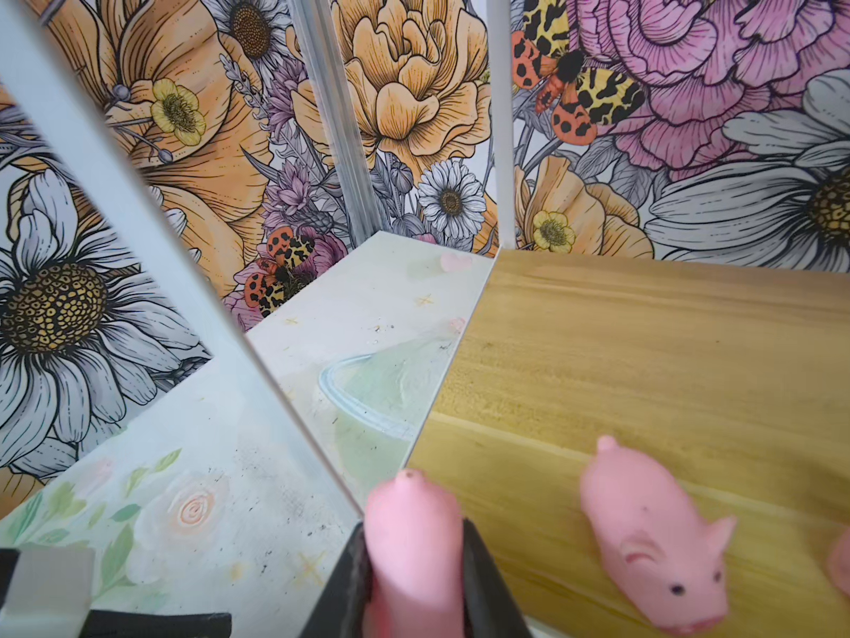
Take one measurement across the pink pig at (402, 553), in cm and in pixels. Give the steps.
Real span ≈ 2.0 cm
Opposite edges: (368, 553), (461, 553)
Span in pixels = 461 - 368 = 93 px
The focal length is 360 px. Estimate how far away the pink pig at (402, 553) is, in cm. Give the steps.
Distance = focal length · real span / span in pixels = 360 · 2.0 / 93 = 7.7 cm
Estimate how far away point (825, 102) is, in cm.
28.0
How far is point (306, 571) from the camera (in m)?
0.29
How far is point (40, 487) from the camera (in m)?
0.44
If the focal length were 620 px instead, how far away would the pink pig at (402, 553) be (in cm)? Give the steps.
Distance = focal length · real span / span in pixels = 620 · 2.0 / 93 = 13.3 cm
